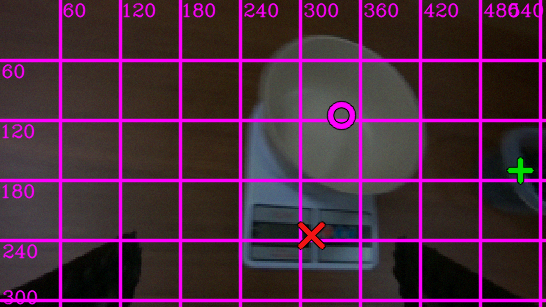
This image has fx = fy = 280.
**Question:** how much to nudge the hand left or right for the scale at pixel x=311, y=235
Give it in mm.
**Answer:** right by 41

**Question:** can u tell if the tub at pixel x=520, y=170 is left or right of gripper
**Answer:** right

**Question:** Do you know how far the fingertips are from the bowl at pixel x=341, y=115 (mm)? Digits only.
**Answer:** 262

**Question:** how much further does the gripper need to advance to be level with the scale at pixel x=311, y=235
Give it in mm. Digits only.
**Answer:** 156

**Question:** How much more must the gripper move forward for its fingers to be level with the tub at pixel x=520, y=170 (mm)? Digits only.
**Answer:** 223

